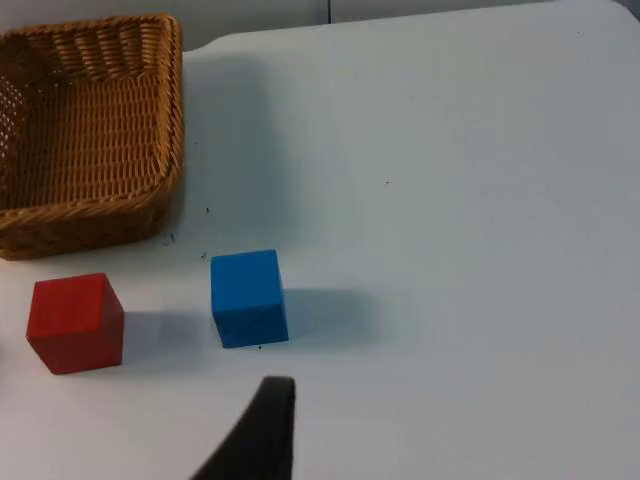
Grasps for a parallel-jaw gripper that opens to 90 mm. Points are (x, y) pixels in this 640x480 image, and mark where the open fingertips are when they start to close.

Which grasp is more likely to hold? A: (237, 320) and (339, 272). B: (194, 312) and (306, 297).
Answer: B

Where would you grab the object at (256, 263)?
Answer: [[203, 310], [297, 297]]

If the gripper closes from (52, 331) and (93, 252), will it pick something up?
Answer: No

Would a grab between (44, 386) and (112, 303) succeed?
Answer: No

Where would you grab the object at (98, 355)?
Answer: [[39, 375], [128, 290]]

